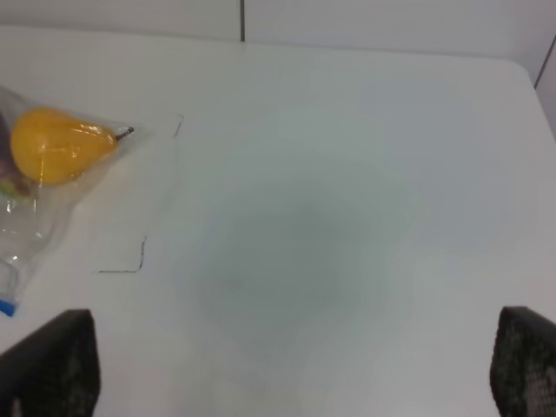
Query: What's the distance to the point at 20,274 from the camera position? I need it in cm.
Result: Around 45.1 centimeters.
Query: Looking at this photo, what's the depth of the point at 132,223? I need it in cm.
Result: Roughly 49.2 centimeters.
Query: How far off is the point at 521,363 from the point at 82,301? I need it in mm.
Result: Close to 388 millimeters.
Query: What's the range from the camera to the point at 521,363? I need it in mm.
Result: The depth is 114 millimeters.
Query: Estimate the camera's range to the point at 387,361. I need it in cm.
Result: 41.3 centimeters.
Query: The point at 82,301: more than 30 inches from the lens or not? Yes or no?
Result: No.
